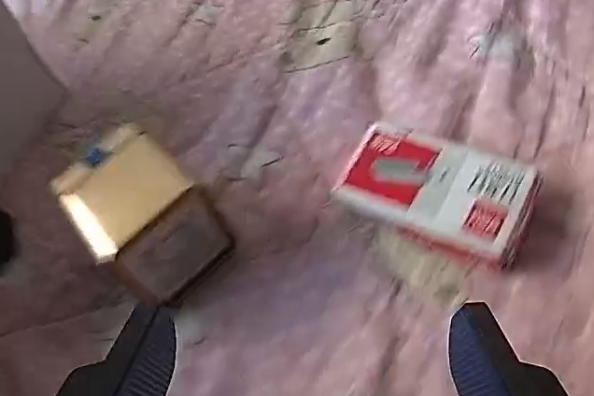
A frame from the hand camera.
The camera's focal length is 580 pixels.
the box at (x=453, y=198) depth (meters): 0.20
the box at (x=453, y=198) maximum length (meters): 0.07
